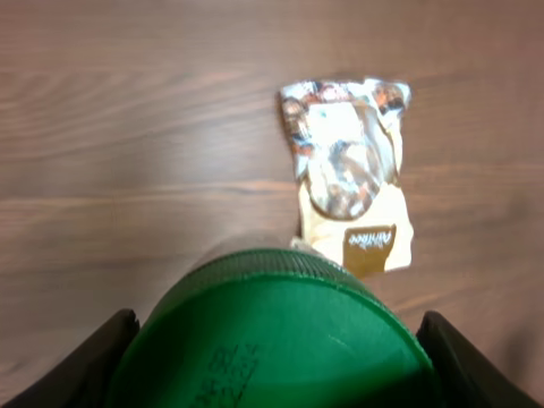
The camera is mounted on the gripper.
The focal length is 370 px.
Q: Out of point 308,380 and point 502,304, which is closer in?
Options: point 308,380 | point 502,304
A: point 308,380
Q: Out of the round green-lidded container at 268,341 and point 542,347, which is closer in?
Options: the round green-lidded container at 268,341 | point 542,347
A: the round green-lidded container at 268,341
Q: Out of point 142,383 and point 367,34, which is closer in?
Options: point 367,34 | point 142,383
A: point 142,383
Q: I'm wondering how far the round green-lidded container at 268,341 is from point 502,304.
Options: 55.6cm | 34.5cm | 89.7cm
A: 55.6cm
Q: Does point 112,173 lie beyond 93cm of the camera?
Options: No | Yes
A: No
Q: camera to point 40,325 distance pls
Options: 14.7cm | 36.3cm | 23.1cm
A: 36.3cm
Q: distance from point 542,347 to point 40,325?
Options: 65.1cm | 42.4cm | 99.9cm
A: 65.1cm
